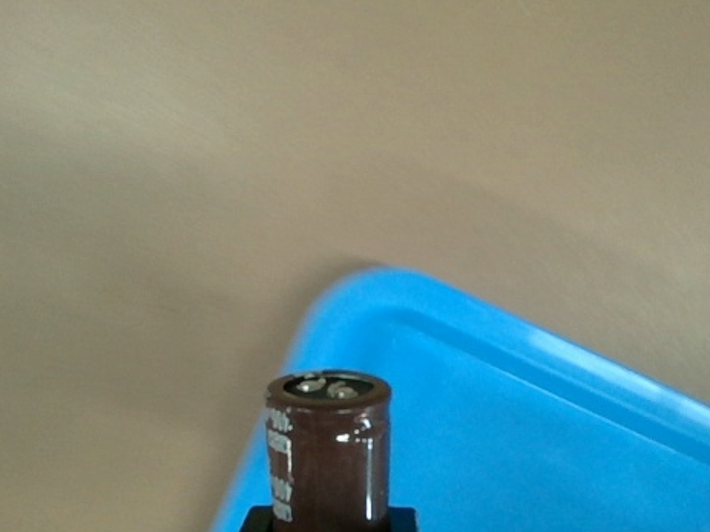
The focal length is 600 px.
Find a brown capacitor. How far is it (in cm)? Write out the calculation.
Position in the image: (327, 426)
Endpoints: (273, 510), (387, 510)
Size in pixels = 387 − 273 = 114 px
Physical size ≈ 2.6 cm
Depth = focal length × physical size / size in pixels = 600 × 2.6 / 114 = 13.7 cm
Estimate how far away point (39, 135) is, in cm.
25.4
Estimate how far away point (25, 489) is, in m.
0.28
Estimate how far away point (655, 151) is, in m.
0.24
